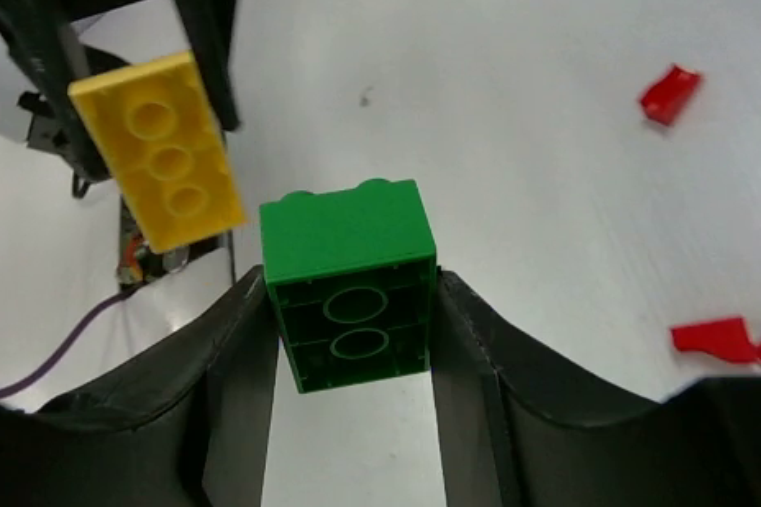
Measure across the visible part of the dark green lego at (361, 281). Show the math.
Physical size ≈ 3.3 cm
Endpoints: (271, 297), (435, 269)
Size in the image = √((435 − 271)² + (297 − 269)²) = 166 px
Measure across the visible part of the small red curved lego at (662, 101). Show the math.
Physical size ≈ 3.2 cm
Endpoints: (650, 118), (686, 71)
Size in the image = √((686 − 650)² + (118 − 71)²) = 59 px
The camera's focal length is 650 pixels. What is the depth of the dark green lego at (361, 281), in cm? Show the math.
Distance = focal length × physical size / size in the image = 650 × 3.3 / 166 = 12.9 cm
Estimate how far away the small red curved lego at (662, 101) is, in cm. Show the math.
Distance = focal length × physical size / size in the image = 650 × 3.2 / 59 = 35.3 cm
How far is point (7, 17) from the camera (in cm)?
17.1
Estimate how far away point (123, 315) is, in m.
0.549
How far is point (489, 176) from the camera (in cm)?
39.8
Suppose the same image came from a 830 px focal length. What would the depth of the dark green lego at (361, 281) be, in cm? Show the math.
Distance = focal length × physical size / size in the image = 830 × 3.3 / 166 = 16.5 cm
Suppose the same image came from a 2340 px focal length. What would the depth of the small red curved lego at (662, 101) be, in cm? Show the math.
Distance = focal length × physical size / size in the image = 2340 × 3.2 / 59 = 126.9 cm
